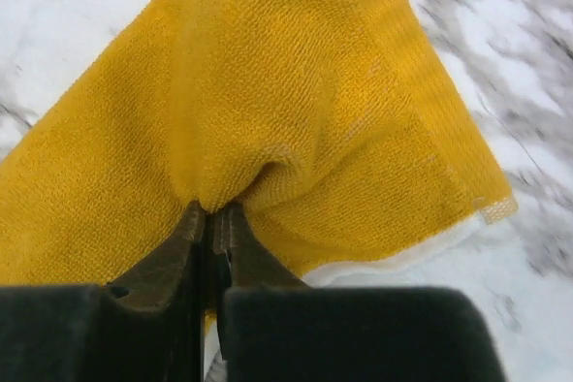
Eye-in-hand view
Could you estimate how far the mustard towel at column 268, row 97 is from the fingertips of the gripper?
46 millimeters

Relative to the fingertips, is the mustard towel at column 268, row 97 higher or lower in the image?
higher

